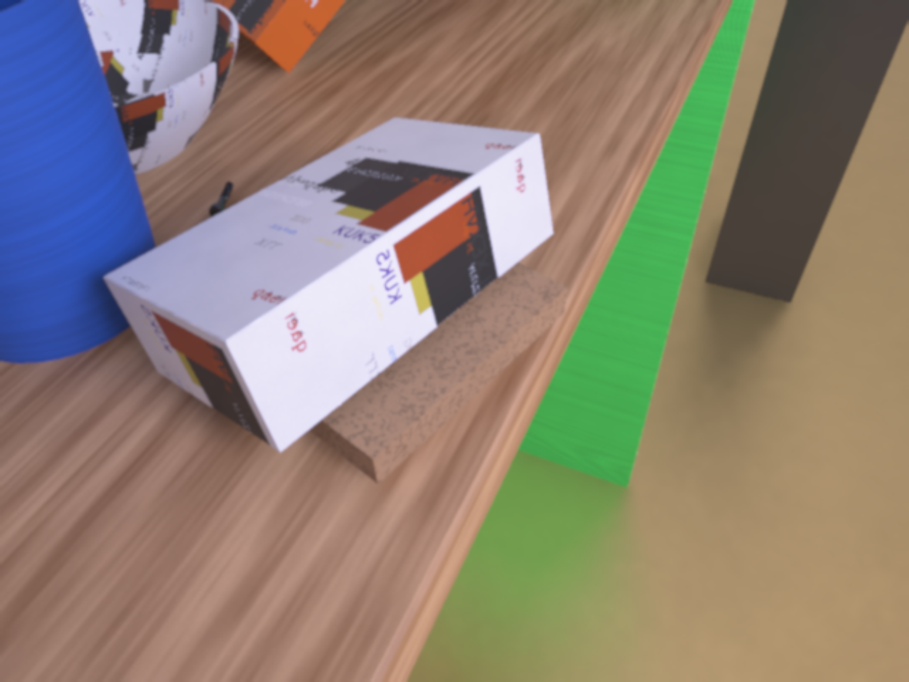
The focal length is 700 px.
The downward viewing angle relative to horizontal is 45°.
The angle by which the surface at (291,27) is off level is 90°.
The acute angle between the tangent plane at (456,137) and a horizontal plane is 13°.
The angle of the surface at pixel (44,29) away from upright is 1°.
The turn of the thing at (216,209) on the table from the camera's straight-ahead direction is 3°.
